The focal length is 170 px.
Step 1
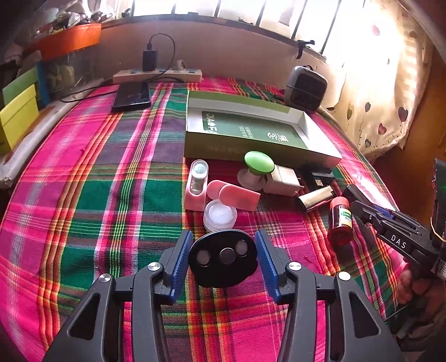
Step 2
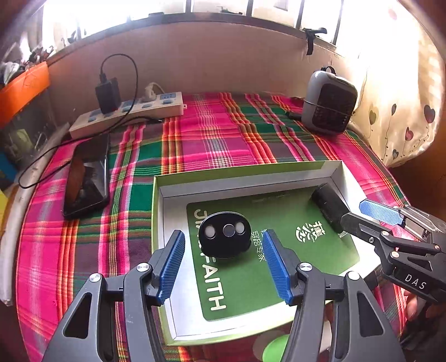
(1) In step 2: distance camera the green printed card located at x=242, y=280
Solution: 13.4 cm.
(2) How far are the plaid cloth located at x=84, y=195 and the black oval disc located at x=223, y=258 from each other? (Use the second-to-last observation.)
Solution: 15.2 cm.
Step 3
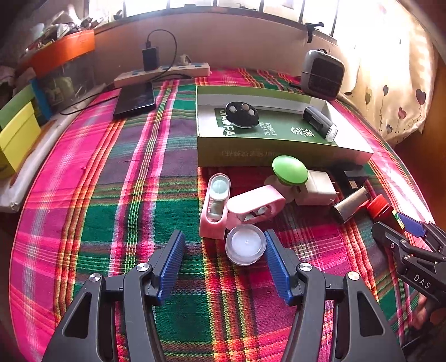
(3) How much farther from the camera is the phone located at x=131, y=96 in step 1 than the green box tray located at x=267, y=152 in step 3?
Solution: 11.1 cm.
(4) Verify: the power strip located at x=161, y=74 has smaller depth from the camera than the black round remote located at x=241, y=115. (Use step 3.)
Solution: Nope.
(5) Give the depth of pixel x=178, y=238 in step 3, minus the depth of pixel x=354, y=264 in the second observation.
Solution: -3.5 cm.
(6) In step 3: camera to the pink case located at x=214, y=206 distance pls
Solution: 12.0 cm.
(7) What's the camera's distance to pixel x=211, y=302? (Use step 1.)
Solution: 10.7 cm.
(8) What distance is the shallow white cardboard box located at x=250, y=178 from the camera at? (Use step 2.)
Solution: 18.4 cm.
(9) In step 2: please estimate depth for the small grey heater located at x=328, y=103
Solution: 25.5 cm.
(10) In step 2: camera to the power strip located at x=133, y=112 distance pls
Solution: 26.8 cm.
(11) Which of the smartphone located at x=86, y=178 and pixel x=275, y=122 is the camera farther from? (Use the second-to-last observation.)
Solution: Pixel x=275, y=122.
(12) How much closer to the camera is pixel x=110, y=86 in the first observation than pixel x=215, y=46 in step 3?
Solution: 5.7 cm.
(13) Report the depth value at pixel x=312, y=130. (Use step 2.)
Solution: 31.1 cm.
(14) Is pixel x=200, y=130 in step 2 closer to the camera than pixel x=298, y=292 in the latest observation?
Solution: Nope.
